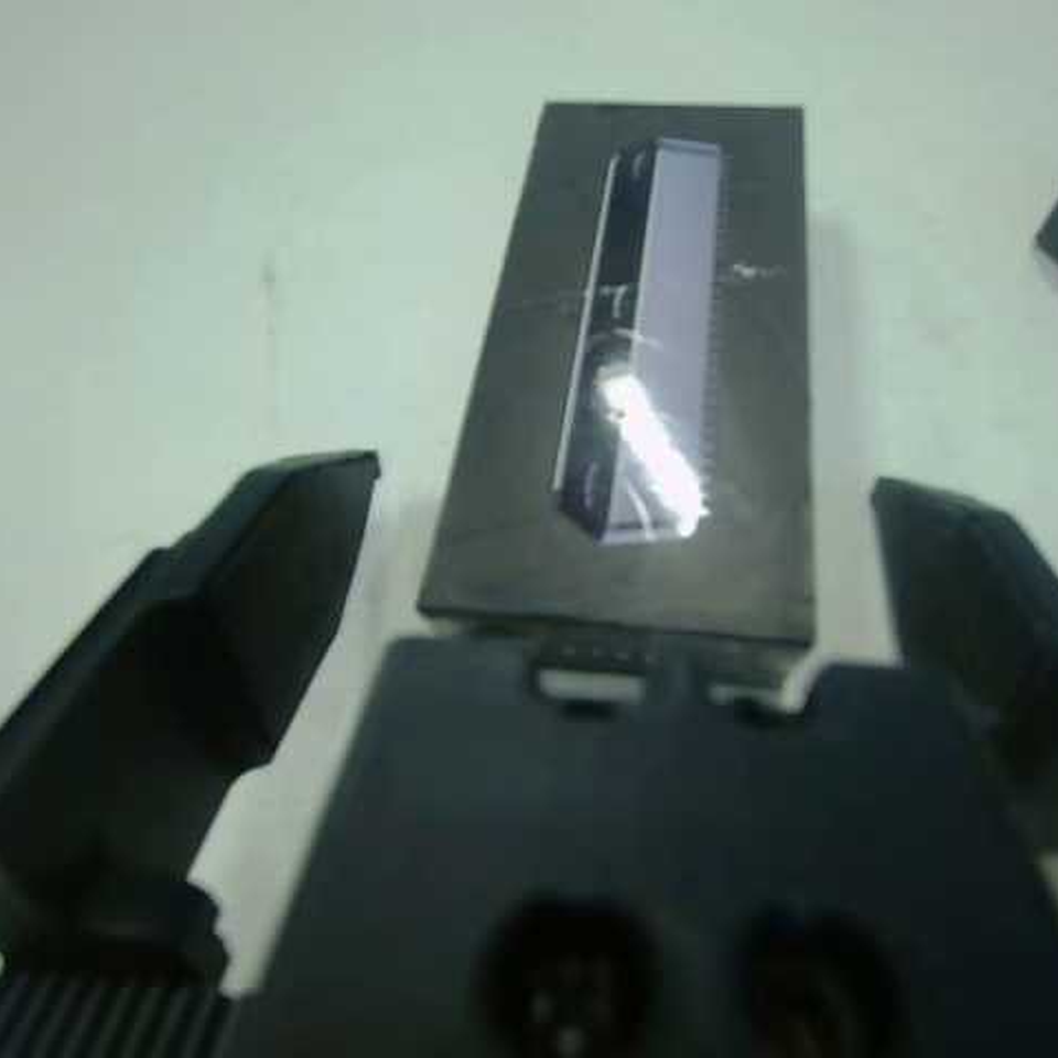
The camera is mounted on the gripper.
### Would a 3 inches slot accommodate the box at <627, 512> widthwise?
yes

